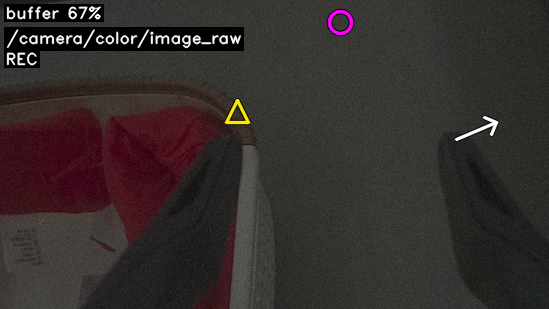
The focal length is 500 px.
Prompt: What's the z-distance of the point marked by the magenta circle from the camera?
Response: About 51.1 cm

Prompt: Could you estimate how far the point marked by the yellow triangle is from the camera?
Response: About 31.7 cm

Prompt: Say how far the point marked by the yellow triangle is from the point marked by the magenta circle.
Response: About 24.2 cm

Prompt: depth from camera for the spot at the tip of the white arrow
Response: About 41.7 cm

